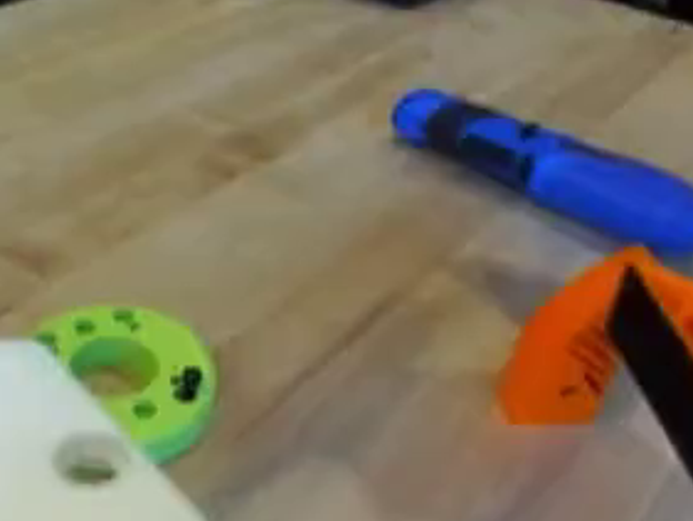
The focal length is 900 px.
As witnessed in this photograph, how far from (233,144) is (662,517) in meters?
0.339

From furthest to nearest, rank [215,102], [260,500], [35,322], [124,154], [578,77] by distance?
1. [578,77]
2. [215,102]
3. [124,154]
4. [35,322]
5. [260,500]

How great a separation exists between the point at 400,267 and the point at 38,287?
0.200m

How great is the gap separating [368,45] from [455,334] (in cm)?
38.3

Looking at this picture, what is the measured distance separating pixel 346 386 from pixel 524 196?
235 mm

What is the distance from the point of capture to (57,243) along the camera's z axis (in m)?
0.477

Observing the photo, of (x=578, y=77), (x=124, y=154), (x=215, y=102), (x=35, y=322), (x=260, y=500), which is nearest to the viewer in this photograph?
(x=260, y=500)

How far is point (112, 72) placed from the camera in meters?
0.656

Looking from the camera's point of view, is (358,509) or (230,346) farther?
(230,346)

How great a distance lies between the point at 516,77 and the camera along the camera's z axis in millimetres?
777

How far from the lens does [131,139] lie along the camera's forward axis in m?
0.581

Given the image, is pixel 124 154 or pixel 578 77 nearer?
pixel 124 154

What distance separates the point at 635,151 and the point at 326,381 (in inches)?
14.56

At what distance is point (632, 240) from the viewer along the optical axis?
0.572m

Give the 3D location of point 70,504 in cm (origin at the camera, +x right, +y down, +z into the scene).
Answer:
(-3.0, 2.6, 9.4)

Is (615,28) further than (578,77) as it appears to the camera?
Yes

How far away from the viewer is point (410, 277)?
0.508 metres

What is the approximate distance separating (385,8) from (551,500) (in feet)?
1.918

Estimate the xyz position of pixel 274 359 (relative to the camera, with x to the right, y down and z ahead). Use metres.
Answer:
(-0.035, 0.047, 0.433)

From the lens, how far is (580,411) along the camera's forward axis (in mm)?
430

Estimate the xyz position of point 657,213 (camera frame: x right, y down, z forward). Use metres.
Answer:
(0.177, -0.028, 0.557)

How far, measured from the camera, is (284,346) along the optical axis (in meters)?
0.441

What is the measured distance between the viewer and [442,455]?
1.324 ft
